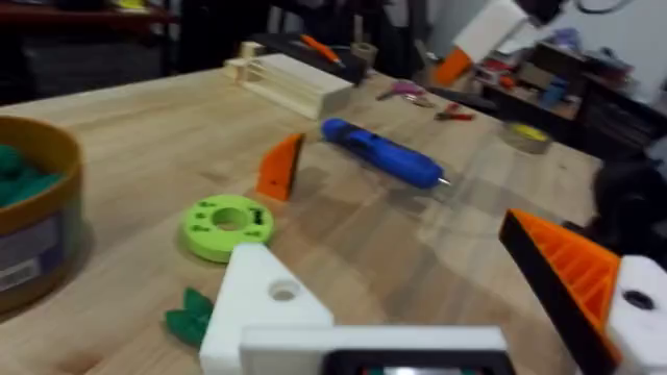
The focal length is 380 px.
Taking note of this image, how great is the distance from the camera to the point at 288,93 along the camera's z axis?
2.303ft

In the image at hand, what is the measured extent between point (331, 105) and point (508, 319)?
1.521 ft

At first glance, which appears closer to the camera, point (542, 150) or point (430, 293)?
point (430, 293)

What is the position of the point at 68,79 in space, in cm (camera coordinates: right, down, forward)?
(-171.0, -72.9, 247.2)

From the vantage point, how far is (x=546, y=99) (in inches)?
68.27

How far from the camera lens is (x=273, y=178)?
450 millimetres

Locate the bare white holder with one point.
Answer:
[266, 302]

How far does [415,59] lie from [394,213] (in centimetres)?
128.6

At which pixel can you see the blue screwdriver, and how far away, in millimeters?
[380,154], 560 millimeters

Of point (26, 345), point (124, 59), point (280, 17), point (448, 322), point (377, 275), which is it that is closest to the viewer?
point (26, 345)

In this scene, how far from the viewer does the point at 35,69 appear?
2.486m

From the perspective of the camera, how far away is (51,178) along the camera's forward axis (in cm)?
28.4

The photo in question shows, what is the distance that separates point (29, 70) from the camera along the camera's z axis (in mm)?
1301

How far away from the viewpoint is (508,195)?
601 mm

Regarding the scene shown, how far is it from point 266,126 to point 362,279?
336 mm

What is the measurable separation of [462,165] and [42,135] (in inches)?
22.76

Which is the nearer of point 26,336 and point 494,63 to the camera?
point 26,336

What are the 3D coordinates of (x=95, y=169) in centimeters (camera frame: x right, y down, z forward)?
(-26.9, -2.5, 43.4)

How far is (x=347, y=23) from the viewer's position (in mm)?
1681
